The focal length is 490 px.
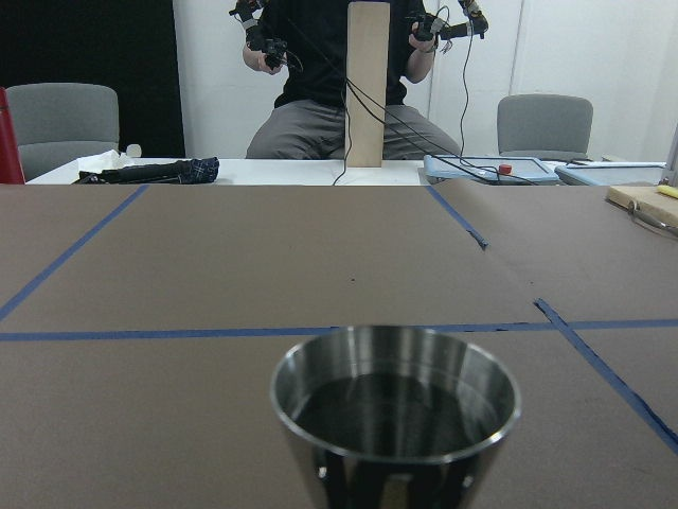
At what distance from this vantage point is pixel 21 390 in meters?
0.281

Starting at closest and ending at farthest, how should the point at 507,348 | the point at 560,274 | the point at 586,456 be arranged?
1. the point at 586,456
2. the point at 507,348
3. the point at 560,274

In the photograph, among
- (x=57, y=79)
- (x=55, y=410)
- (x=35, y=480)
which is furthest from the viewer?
(x=57, y=79)

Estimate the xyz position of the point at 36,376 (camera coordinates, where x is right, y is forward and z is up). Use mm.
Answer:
(-181, 294, -72)

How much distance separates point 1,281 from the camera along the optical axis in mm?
408

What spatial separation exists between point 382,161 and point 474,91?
1.446m

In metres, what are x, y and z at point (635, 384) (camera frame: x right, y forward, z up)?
(0.180, 0.300, -0.078)

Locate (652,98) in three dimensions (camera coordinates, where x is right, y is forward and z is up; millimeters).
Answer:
(1705, 2675, 869)

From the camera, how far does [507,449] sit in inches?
9.81

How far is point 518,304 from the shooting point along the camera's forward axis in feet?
1.281

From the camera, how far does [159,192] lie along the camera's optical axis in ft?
2.178

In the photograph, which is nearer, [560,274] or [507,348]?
[507,348]

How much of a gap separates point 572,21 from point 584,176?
5.862 ft

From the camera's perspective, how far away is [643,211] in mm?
597

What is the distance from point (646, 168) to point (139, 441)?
53.07 inches

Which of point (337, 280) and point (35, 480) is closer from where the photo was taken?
point (35, 480)

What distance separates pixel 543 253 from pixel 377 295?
0.648 feet

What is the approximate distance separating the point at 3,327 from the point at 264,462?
232 mm

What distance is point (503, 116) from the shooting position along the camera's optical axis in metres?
2.194

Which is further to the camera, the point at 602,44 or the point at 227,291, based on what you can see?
the point at 602,44

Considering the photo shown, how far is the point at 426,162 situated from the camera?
1234 millimetres

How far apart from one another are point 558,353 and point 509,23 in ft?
8.340

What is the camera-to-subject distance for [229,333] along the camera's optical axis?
343 mm
